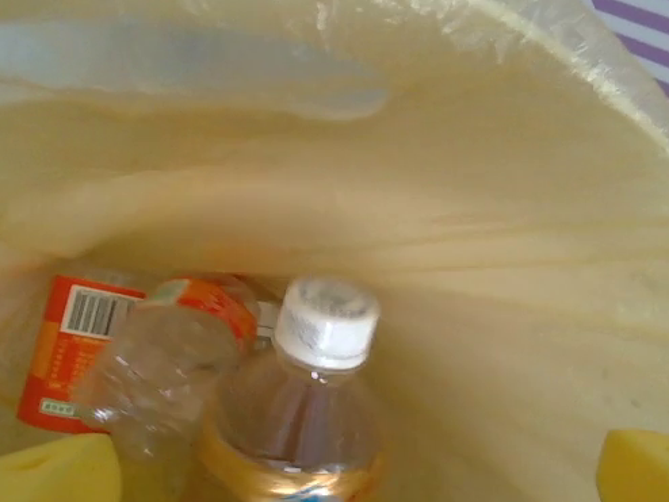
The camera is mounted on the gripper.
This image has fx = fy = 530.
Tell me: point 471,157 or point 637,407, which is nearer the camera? point 471,157
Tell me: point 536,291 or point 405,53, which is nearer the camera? point 405,53
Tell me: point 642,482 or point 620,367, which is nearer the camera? point 642,482
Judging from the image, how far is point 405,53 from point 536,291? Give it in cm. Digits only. 9.0
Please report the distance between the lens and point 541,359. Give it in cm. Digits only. 17.1
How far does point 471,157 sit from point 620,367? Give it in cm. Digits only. 7.9
